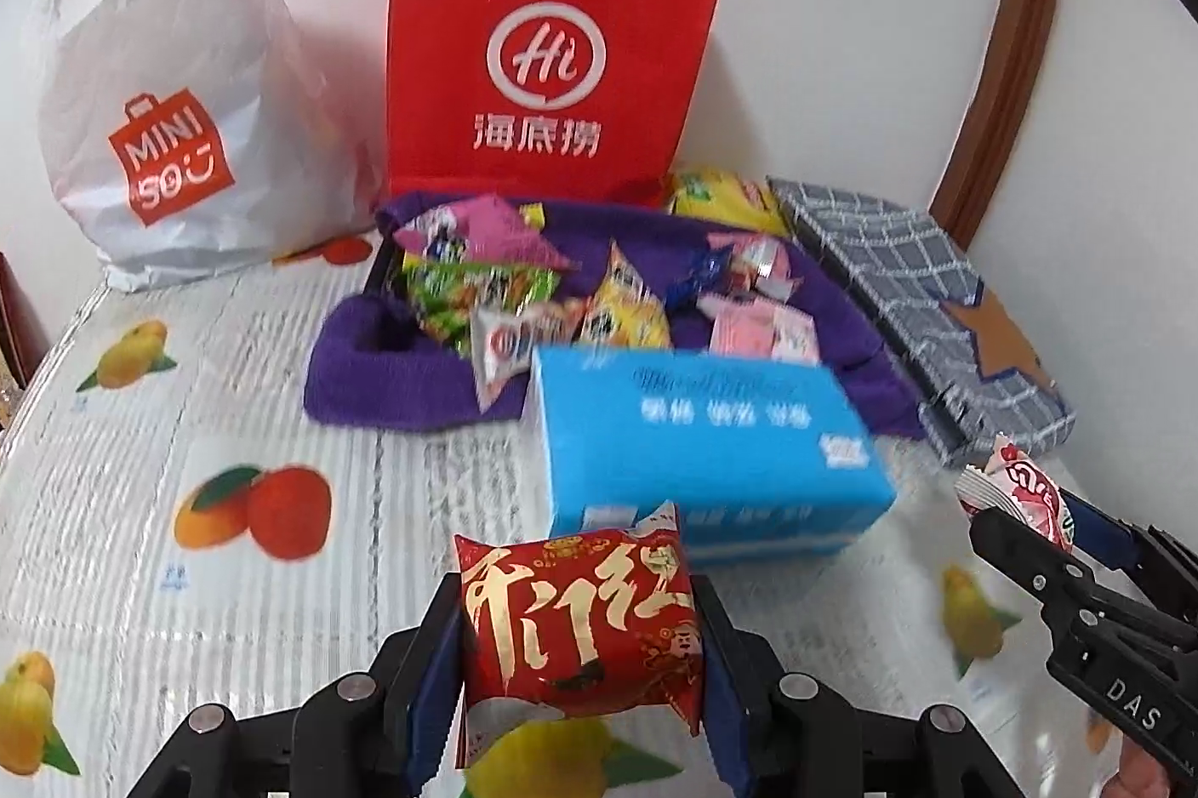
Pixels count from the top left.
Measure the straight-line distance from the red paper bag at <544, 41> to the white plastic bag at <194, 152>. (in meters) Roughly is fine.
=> roughly 0.25 m
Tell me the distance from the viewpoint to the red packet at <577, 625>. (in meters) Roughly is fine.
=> roughly 0.10 m
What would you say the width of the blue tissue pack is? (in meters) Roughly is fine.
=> roughly 0.09 m
